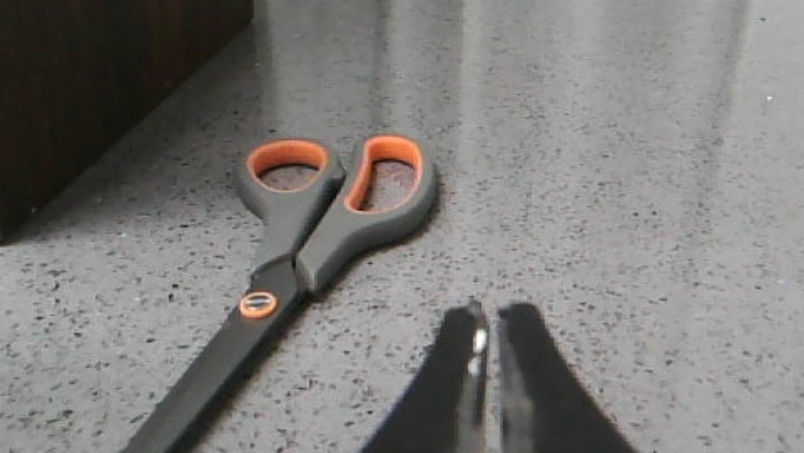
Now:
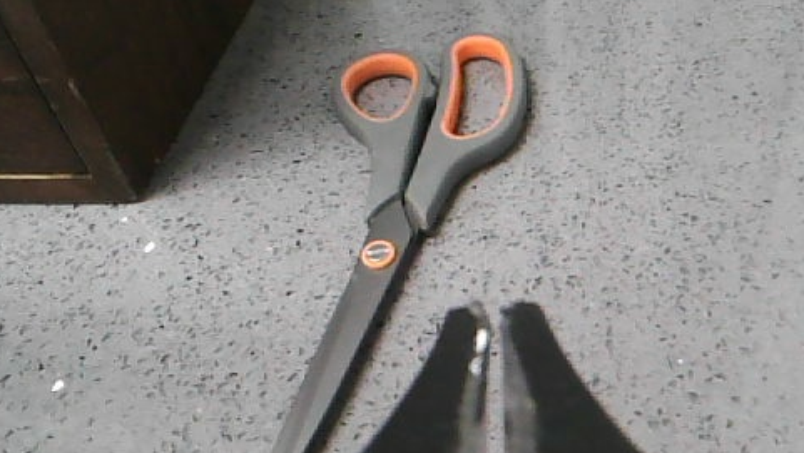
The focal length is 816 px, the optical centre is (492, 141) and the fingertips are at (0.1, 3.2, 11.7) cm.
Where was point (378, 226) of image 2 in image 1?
[262, 281]
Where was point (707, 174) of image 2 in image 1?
[606, 272]
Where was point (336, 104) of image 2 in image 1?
[238, 179]
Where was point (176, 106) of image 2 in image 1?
[66, 164]
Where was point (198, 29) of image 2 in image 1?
[107, 96]
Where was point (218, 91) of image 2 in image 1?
[114, 160]
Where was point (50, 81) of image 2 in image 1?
out of view
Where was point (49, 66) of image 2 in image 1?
out of view
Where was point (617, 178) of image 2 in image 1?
[517, 267]
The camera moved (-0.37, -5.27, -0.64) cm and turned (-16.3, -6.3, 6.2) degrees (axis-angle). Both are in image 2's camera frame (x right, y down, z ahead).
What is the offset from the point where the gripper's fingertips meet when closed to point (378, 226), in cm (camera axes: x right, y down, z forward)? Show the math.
In image 1: (262, 281)
Lens distortion: small
Without the rotation = (262, 281) rotated by (16.3, 6.3, -6.2) degrees = (362, 65)
Shift in y = 65 - 226 = -161 px
Pixels from centre = 65 - 141 = -76 px
Depth = (focal length * move down - pixels from centre * move ahead) / shift = (816 * (-5.27) - (-76) * (-0.64)) / (-161) = (-4300.32 - 48.64) / (-161) = -4348.96 / (-161) = 27.0 cm
Right of the camera = (x - centre x) * depth / focal length = (378 - 492) * 27.0 / 816 = -3.8 cm
Down from the camera = (y - centre y) * depth / focal length = (226 - 141) * 27.0 / 816 = 2.8 cm
From the fingertips = (right, down, depth) - fingertips = (-3.8, 2.8, 27.0) - (0.1, 3.2, 11.7) = (-3.9, -0.4, 15.3) cm
Would the fingertips close on that exact spot? no
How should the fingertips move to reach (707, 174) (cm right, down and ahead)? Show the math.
In image 1: (606, 272)
Lens distortion: small
Without the rotation = (606, 272) rotated by (16.3, 6.3, -6.2) degrees = (700, 20)
Shift in y = 20 - 174 = -154 px
Pixels from centre = 20 - 141 = -121 px
Depth = (focal length * move down - pixels from centre * move ahead) / shift = (816 * (-5.27) - (-121) * (-0.64)) / (-154) = (-4300.32 - 77.44) / (-154) = -4377.76 / (-154) = 28.4 cm
Right of the camera = (x - centre x) * depth / focal length = (707 - 492) * 28.4 / 816 = 7.5 cm
Down from the camera = (y - centre y) * depth / focal length = (174 - 141) * 28.4 / 816 = 1.1 cm
From the fingertips = (right, down, depth) - fingertips = (7.5, 1.1, 28.4) - (0.1, 3.2, 11.7) = (7.4, -2.1, 16.7) cm
Would the fingertips close on that exact spot? no
